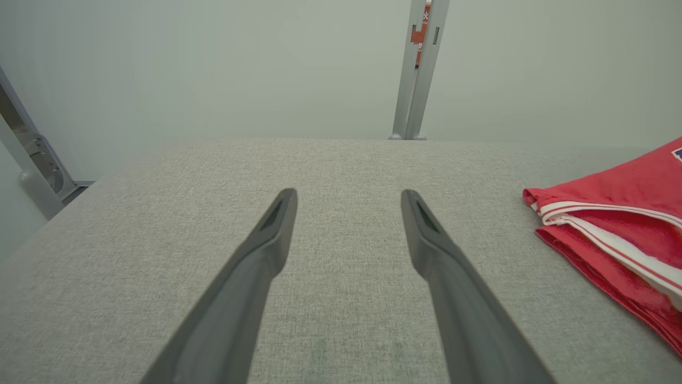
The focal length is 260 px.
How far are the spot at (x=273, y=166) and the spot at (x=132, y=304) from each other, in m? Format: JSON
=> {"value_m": 0.195}
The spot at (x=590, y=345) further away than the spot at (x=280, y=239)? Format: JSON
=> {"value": true}
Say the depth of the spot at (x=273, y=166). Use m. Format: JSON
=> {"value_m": 0.328}
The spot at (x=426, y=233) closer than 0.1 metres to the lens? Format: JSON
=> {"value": true}
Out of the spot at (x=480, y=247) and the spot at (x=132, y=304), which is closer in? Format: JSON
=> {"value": "spot at (x=132, y=304)"}
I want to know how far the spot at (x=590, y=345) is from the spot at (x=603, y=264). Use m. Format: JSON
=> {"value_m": 0.075}
